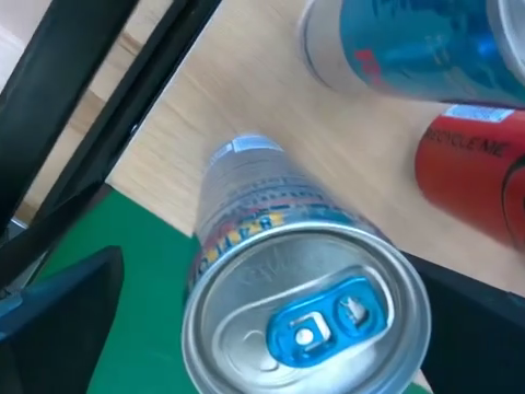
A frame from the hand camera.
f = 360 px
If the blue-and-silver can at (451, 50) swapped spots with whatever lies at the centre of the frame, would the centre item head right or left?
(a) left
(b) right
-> (b)
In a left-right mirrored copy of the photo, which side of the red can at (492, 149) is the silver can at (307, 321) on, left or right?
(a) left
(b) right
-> (b)
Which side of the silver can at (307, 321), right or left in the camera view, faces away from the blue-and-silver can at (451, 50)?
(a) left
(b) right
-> (a)
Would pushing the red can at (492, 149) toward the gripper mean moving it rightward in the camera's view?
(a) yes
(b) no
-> (b)
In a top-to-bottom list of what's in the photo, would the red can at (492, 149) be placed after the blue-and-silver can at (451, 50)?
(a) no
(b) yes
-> (b)
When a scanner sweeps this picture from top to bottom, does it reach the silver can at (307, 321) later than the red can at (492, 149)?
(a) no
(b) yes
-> (b)
